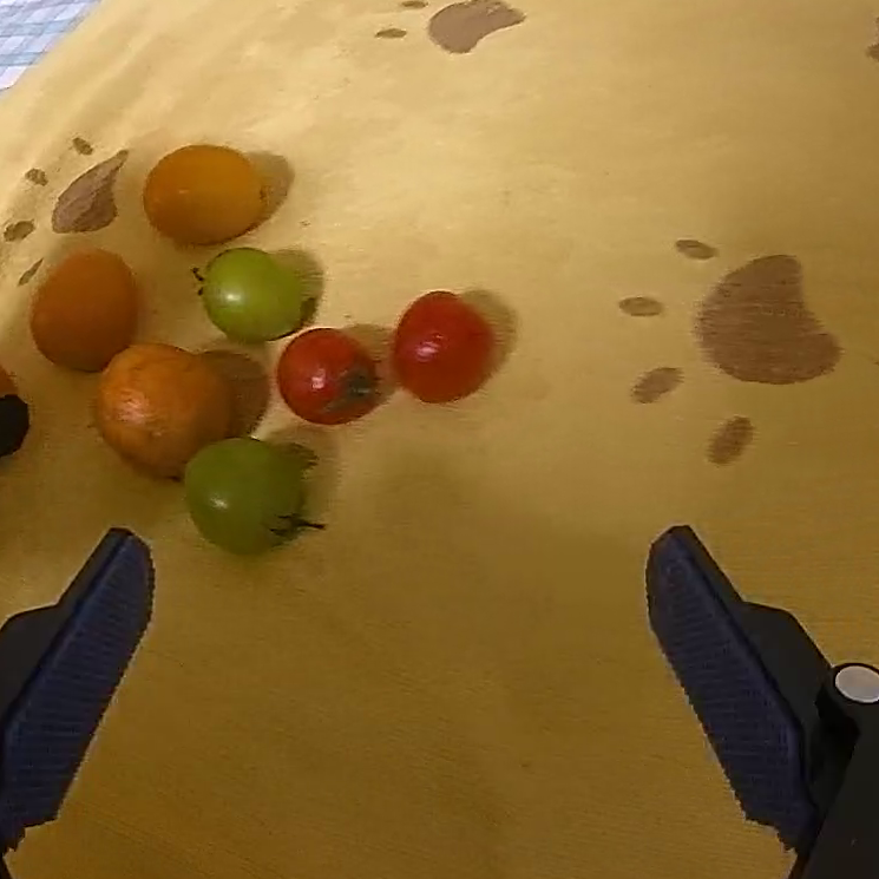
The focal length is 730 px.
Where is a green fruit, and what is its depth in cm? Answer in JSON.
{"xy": [254, 294], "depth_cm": 21.0}
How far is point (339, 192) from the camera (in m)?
0.245
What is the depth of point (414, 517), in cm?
17.7
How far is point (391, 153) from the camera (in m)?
0.251
